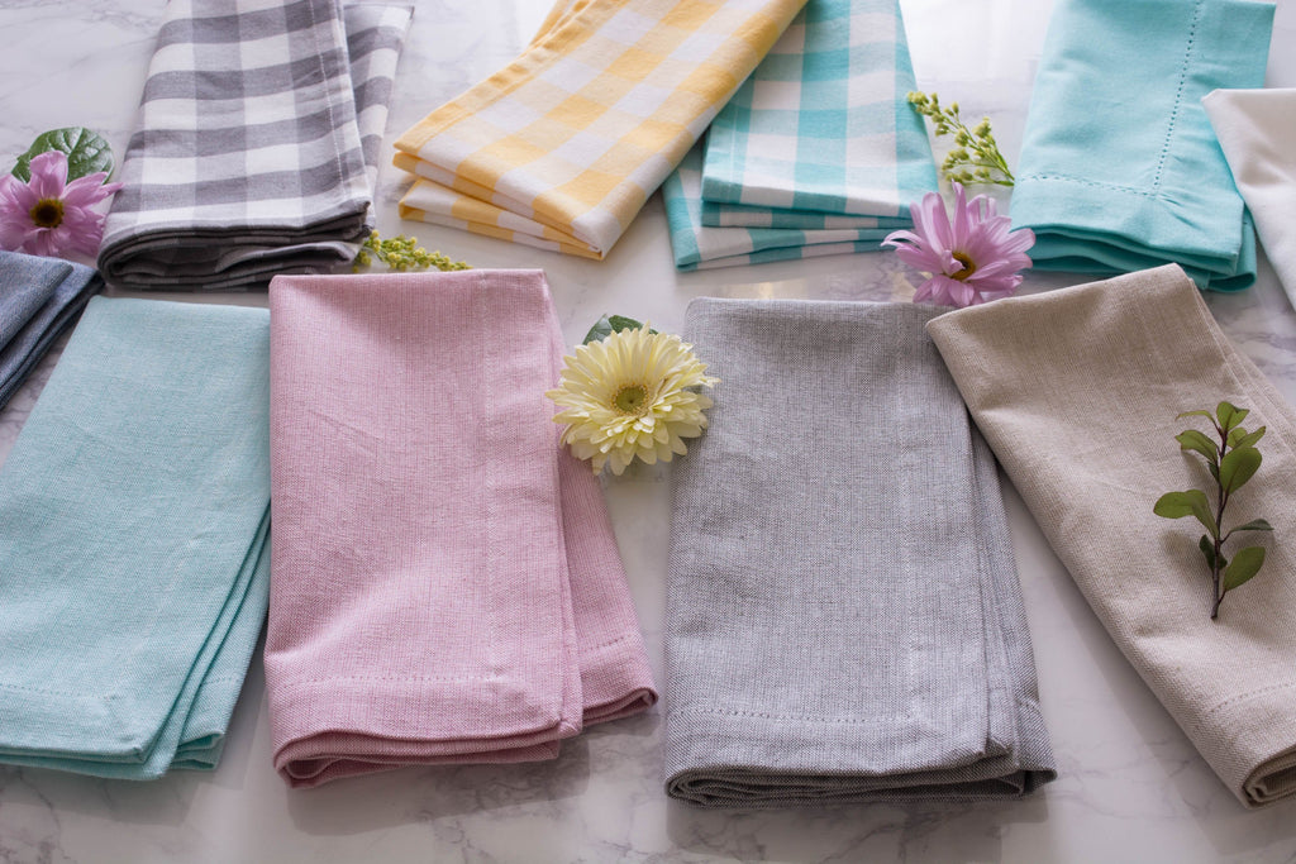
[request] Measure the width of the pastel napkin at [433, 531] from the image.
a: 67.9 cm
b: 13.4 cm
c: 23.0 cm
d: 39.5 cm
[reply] b
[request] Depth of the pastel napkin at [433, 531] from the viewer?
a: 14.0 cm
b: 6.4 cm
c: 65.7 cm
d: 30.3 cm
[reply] c
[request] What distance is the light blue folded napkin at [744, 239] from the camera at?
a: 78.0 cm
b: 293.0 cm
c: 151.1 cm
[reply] a
